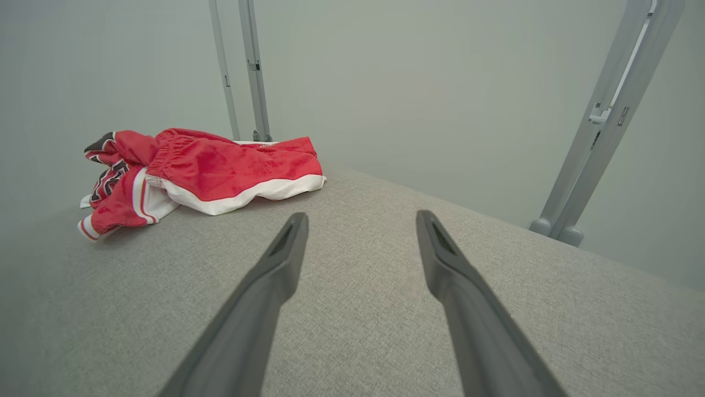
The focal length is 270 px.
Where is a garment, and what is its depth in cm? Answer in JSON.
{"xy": [220, 167], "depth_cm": 41.9}
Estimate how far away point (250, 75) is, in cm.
97.5
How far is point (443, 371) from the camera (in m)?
0.19
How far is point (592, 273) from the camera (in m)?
0.30
